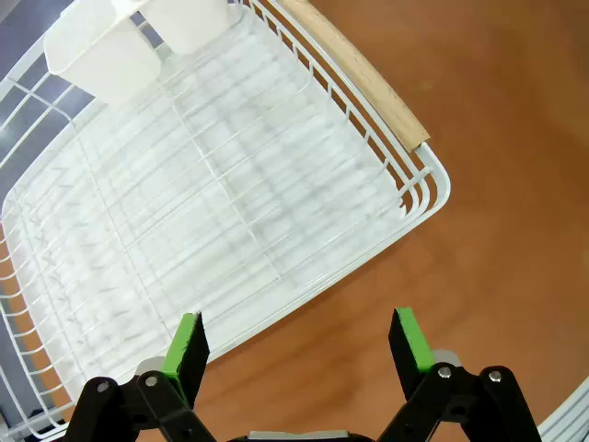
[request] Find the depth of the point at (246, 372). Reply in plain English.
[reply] Seen from the camera, the point at (246, 372) lies at a depth of 287 mm.
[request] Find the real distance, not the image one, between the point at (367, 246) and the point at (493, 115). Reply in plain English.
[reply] A straight line from the point at (367, 246) to the point at (493, 115) would be 189 mm long.
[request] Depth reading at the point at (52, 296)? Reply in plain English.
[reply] The distance from the camera to the point at (52, 296) is 322 mm.
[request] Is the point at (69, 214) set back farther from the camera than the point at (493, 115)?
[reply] yes
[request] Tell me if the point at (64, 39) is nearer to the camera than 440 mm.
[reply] yes
